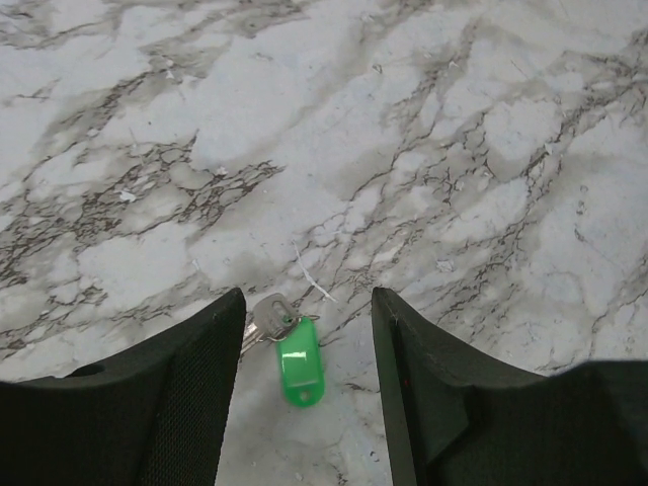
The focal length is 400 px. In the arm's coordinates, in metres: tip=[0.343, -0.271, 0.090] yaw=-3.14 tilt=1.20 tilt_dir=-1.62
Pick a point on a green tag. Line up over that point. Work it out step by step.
Green tag: at (298, 351)
Going straight down, the gripper lands at: (297, 323)
Error right in the image ≈ 0.000 m
Error up in the image ≈ -0.015 m
Image right, in the arm's axes = (cos(yaw), sin(yaw)) = (cos(-3.14), sin(-3.14)) = (-1.000, -0.002)
Image up, in the arm's axes = (-sin(yaw), cos(yaw)) = (0.002, -1.000)
Move = error right · image right + error up · image up = 0.000 · (-1.000, -0.002) + (-0.015) · (0.002, -1.000) = (0.000, 0.015) m
Goal = tip + move = (0.343, -0.271) + (0.000, 0.015) = (0.343, -0.256) m
Distance to move = √(0.000² + 0.015²) = 0.015 m
Lined up before the move (within 0.02 m)? 0.015 < 0.02, so yes
